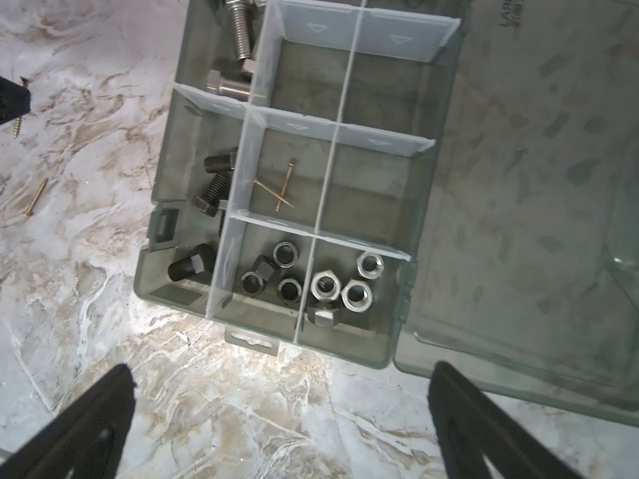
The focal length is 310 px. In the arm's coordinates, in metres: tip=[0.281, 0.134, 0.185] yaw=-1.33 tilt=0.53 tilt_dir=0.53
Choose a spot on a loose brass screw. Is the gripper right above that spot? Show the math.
Loose brass screw: pixel (40, 191)
Going straight down, the gripper lands at: (306, 292)
Gap right in the picture ≈ -0.264 m
Gap up in the picture ≈ 0.074 m
Picture right, in the arm's axes = (cos(yaw), sin(yaw)) = (cos(-1.33), sin(-1.33)) = (0.238, -0.971)
Picture up, in the arm's axes = (-sin(yaw), cos(yaw)) = (0.971, 0.238)
Move = gap right × picture right + gap up × picture up = -0.264 × (0.238, -0.971) + 0.074 × (0.971, 0.238) = (0.009, 0.274) m
Goal = tip + move = (0.281, 0.134) + (0.009, 0.274) = (0.290, 0.408) m
Length of the move = √(0.009² + 0.274²) = 0.274 m
Lined up (within 0.02 m)? 0.274 ≥ 0.02, so no
